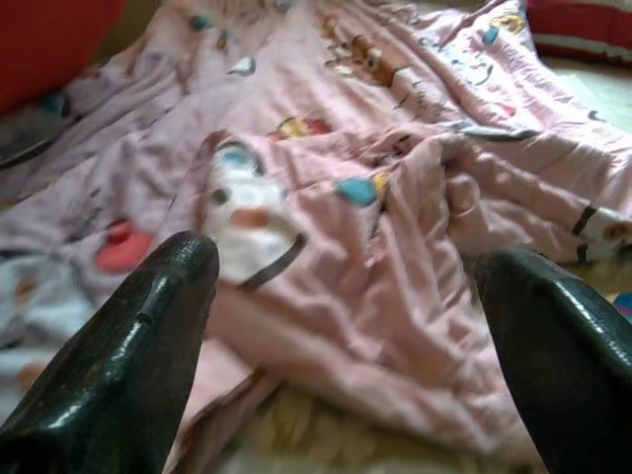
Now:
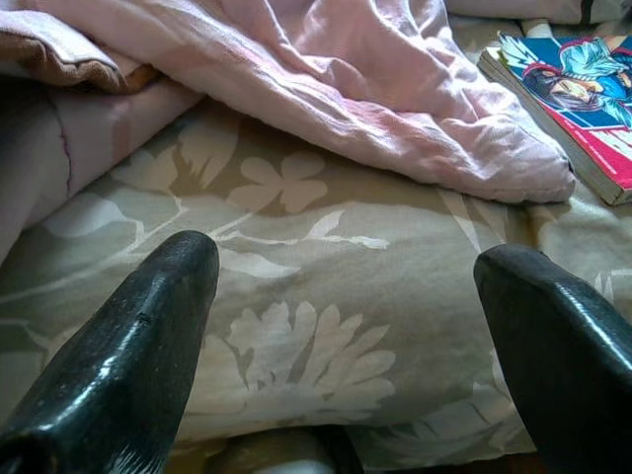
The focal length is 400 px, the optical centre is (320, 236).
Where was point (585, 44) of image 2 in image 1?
hidden
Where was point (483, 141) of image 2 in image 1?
[488, 418]
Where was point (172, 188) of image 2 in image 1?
[272, 446]
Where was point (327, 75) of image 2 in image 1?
[378, 359]
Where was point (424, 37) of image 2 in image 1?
[449, 308]
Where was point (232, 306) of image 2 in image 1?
out of view
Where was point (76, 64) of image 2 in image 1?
[231, 392]
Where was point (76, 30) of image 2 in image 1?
[226, 348]
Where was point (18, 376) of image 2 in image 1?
out of view
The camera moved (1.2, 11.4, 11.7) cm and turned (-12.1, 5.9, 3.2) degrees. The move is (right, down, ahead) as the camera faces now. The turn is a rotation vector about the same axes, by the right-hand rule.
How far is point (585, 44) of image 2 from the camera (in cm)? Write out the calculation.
Match in image 1: hidden, so can't triangulate
Estimated depth: about 31.5 cm
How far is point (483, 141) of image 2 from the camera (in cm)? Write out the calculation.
Match in image 1: (488, 418)
Lens distortion: small
Without the rotation = (488, 418) rotated by (12.1, -5.9, -3.2) degrees = (439, 312)
Disparity in y = 312 - 141 = 171 px
Pixels from centre = 312 - 236 = 76 px
Depth = (focal length * move down - pixels from centre * move ahead) / disparity = (400 * 11.4 - 76 * 11.7) / 171 = (4560 - 889.2) / 171 = 3670.8 / 171 = 21.5 cm
